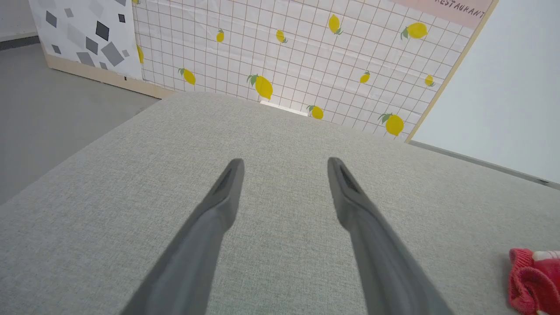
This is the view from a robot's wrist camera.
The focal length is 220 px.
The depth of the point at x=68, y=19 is 0.812 metres.
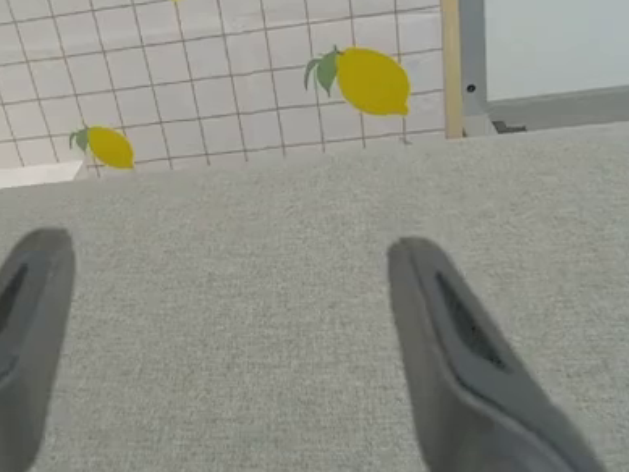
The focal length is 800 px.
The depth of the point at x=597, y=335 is 0.288 metres.
